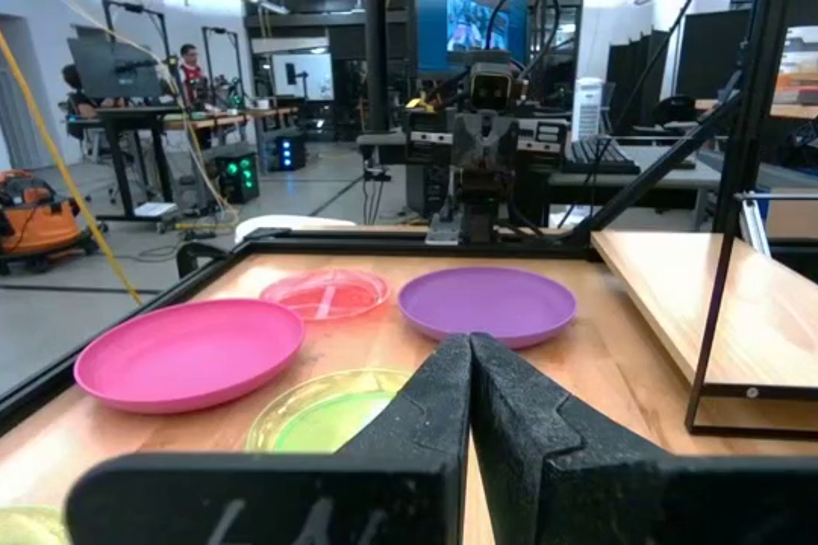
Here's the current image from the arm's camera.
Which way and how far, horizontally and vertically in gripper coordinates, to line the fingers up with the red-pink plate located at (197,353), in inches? It's 9.2 in left and 7.0 in down.
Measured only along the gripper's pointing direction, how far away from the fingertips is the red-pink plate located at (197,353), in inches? Close to 12.8 in.
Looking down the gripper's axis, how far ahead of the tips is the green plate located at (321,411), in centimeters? 23.6 cm ahead.
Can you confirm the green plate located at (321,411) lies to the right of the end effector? nope
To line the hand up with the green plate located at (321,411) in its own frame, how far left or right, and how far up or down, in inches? Move 3.7 in left and 7.1 in down.
